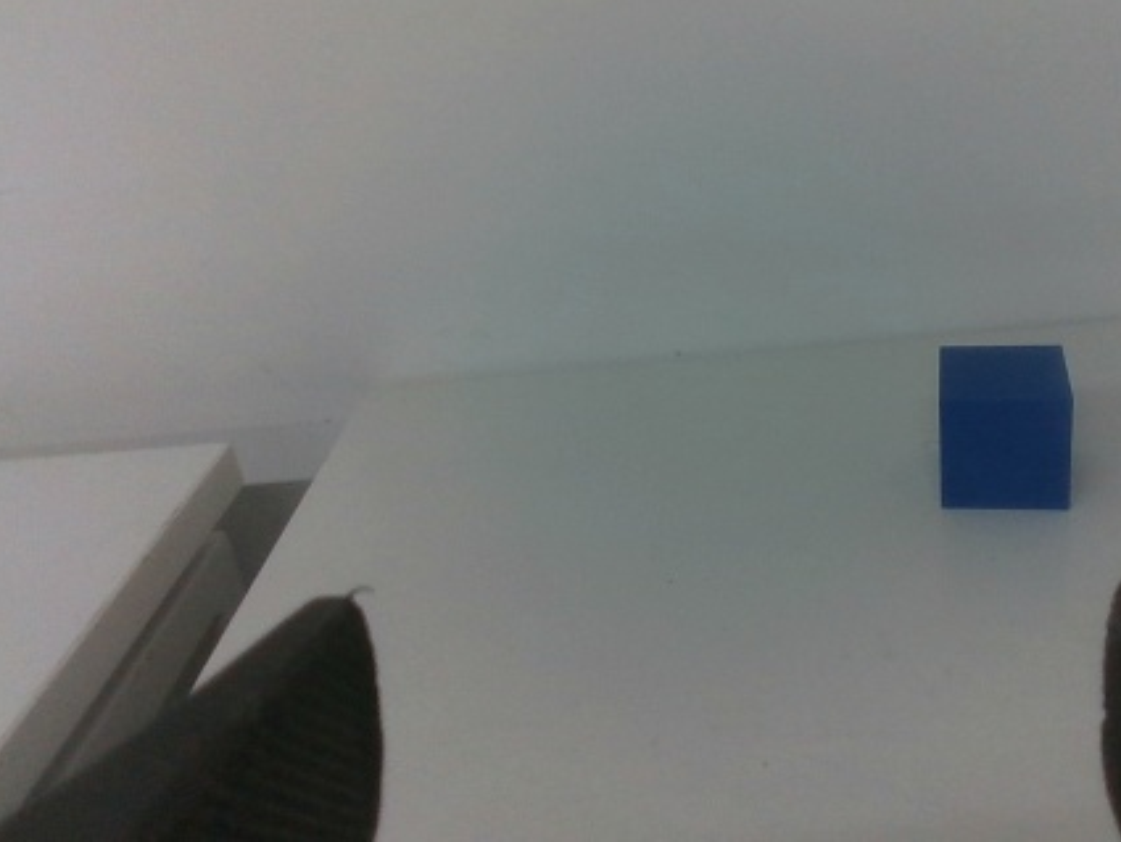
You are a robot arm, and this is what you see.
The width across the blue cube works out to 50 mm.
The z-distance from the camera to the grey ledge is 513 mm.
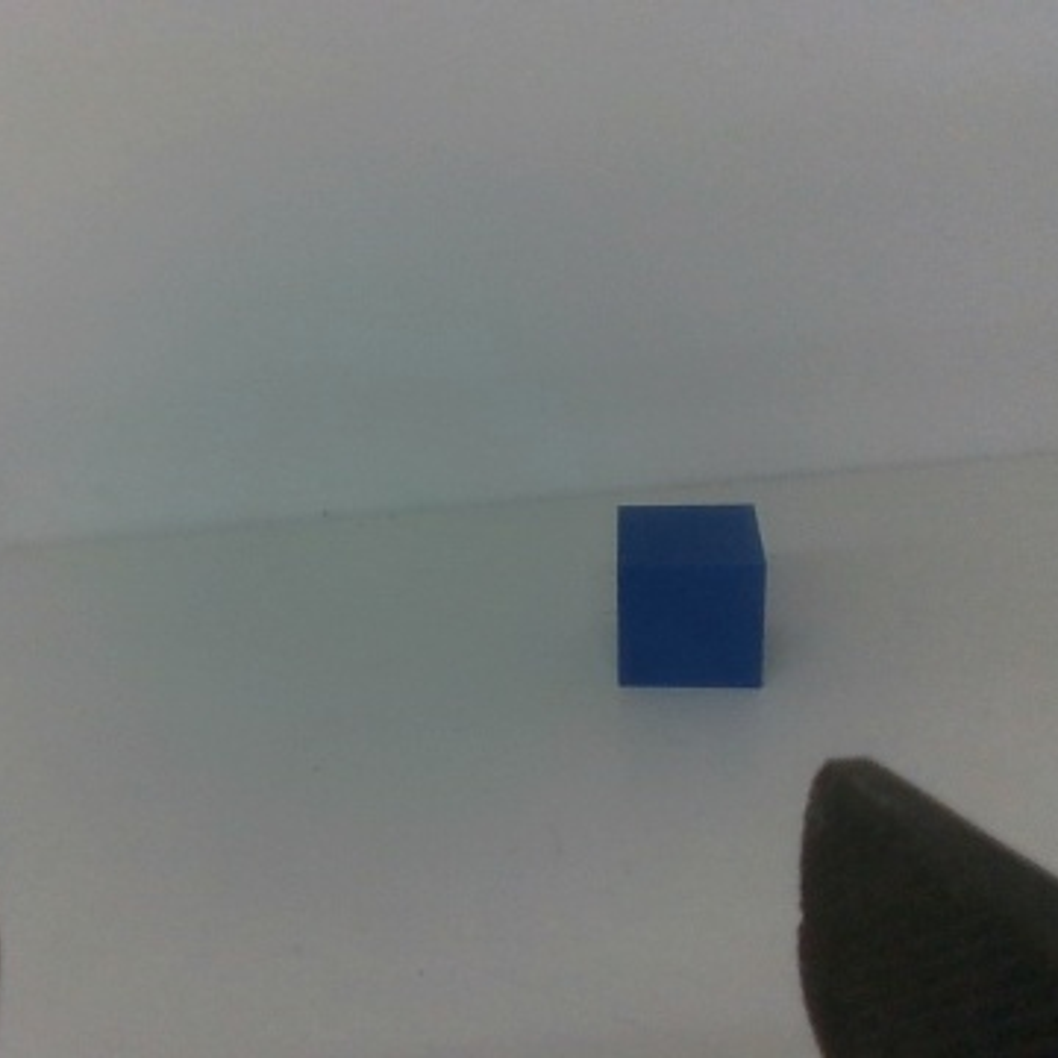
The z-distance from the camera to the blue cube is 471 mm.
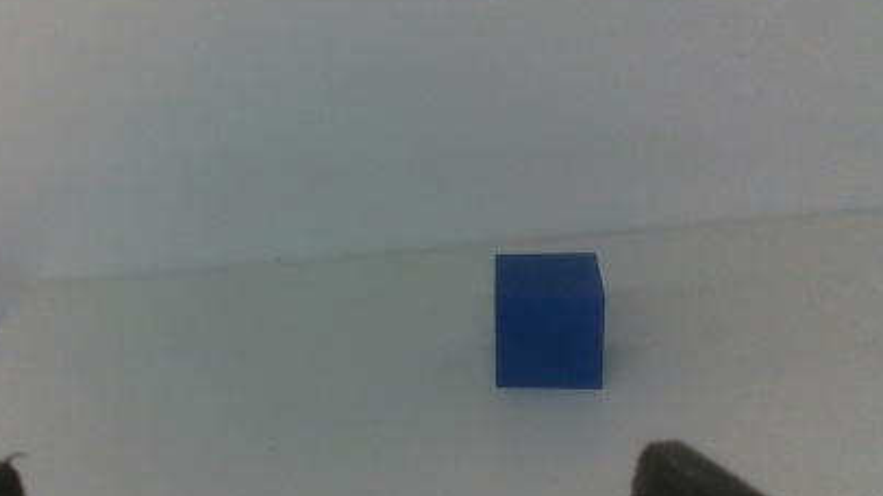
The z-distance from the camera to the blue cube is 469 mm.
